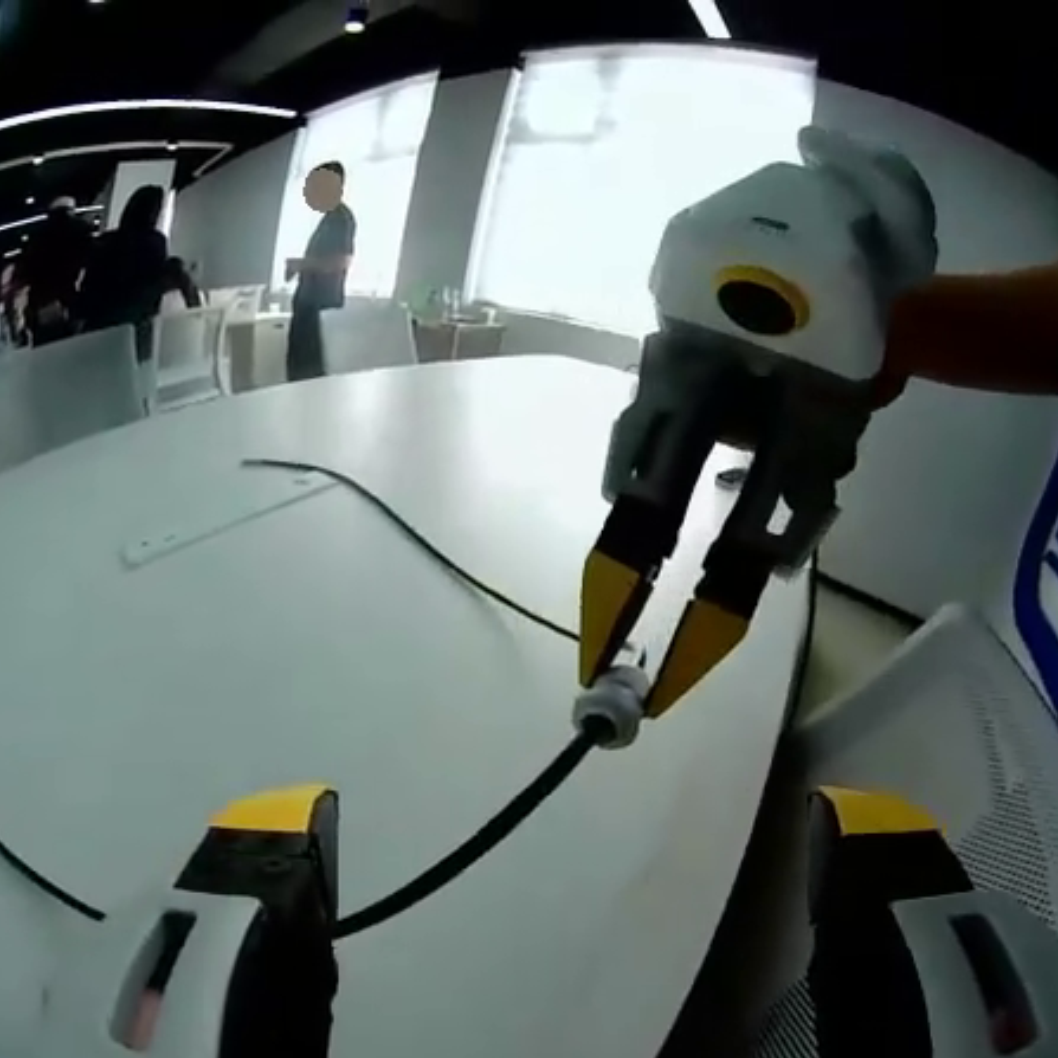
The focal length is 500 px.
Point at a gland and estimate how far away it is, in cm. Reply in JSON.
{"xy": [611, 706], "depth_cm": 15.7}
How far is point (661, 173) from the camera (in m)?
1.91
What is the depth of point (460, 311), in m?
2.71
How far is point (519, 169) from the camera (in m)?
2.25
